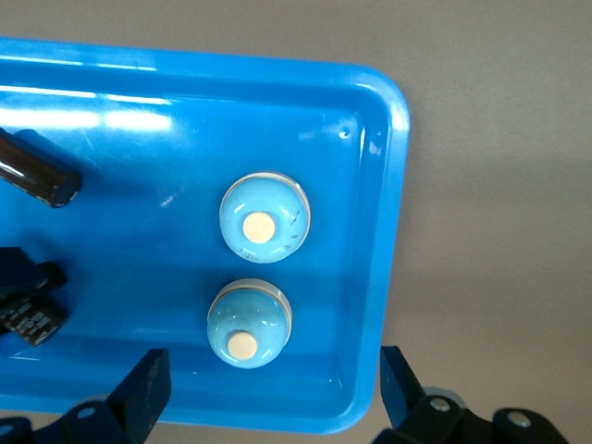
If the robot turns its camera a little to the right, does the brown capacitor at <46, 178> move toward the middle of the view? No
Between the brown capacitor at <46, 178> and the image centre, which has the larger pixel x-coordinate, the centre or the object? The centre
